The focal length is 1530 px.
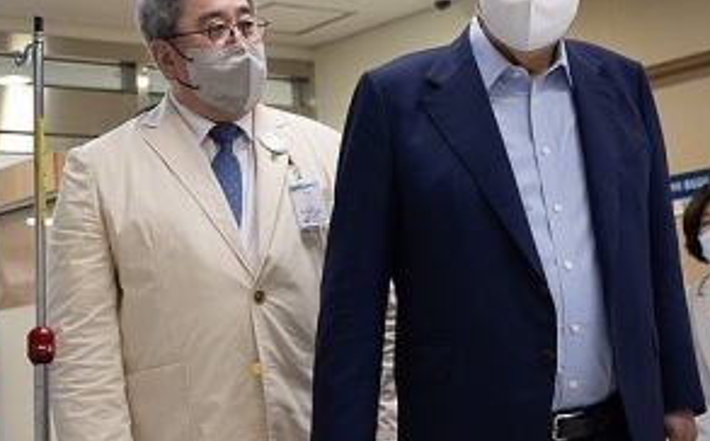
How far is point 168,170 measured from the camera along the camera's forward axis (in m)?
2.34

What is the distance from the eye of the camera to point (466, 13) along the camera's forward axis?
7579 millimetres

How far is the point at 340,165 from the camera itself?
1.97 metres

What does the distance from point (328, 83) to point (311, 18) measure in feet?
2.23

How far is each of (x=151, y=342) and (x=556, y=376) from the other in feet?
2.30

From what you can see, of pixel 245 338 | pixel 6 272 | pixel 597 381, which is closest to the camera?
pixel 597 381

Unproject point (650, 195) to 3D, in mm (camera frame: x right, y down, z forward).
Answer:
(393, -35, 2019)

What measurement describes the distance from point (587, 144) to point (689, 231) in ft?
6.34

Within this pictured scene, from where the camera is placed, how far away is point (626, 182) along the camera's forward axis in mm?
1958

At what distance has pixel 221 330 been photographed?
2.25 meters

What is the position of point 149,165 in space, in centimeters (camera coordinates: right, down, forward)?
(-31, -8, 235)

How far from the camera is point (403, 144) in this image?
1.93 m

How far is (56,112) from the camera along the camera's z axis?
7.75 meters

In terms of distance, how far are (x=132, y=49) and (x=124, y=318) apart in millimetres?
5969

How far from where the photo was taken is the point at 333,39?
8.43 meters

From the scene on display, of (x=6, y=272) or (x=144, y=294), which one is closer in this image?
(x=144, y=294)

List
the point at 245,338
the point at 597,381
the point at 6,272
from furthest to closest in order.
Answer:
the point at 6,272
the point at 245,338
the point at 597,381

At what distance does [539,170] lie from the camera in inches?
76.0

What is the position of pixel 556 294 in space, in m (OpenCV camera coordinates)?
(0.25, 0.09, 1.88)

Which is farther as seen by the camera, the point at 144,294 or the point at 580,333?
the point at 144,294

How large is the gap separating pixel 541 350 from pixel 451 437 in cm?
15

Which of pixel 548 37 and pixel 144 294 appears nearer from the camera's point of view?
pixel 548 37

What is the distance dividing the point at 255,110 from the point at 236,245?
27 centimetres
